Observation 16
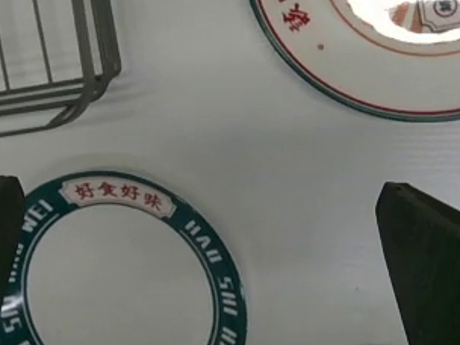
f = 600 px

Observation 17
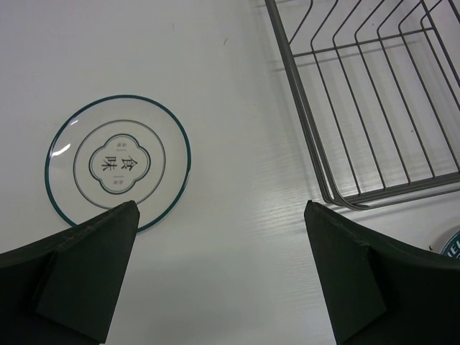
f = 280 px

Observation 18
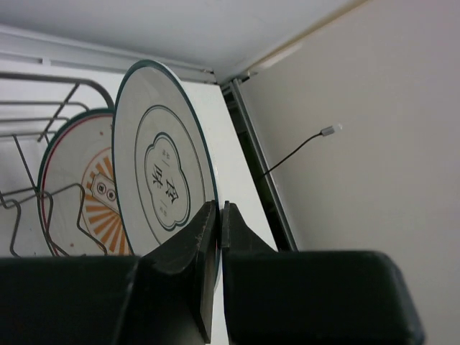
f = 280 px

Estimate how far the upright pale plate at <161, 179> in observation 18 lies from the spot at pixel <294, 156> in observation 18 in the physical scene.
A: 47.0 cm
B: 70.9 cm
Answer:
B
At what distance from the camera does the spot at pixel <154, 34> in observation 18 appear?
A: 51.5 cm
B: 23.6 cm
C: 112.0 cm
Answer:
A
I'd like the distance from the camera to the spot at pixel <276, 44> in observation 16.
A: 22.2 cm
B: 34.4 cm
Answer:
B
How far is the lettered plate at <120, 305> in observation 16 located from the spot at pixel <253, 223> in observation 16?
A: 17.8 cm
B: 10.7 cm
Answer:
B
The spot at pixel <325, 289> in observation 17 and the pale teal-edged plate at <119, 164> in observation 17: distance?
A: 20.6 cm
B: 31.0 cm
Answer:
B
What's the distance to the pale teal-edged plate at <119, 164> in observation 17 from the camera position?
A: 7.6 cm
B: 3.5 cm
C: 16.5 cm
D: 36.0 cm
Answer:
D
